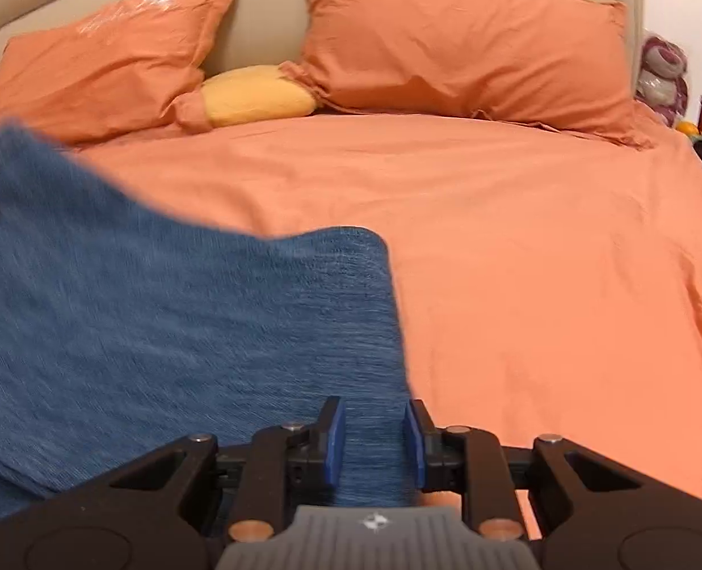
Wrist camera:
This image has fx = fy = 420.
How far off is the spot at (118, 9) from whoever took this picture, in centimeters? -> roughly 61.3 cm
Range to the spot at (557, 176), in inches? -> roughly 17.1 in
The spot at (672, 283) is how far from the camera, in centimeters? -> roughly 26.7 cm
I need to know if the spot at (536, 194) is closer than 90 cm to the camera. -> yes
